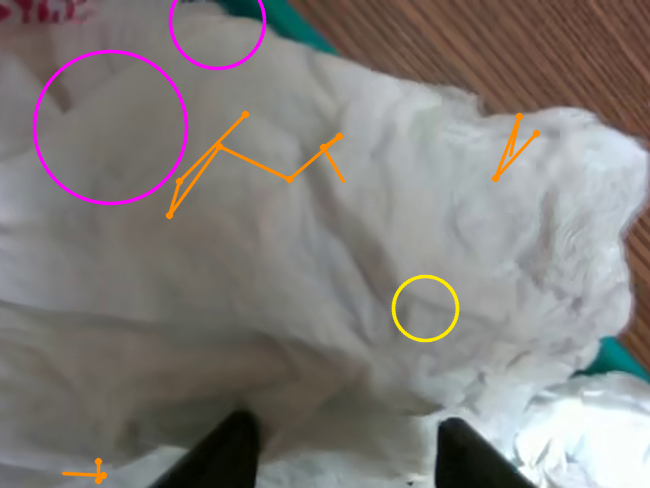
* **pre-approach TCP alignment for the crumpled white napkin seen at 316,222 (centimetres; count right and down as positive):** -0.6, -3.7
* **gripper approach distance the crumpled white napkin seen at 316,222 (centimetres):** 2.3
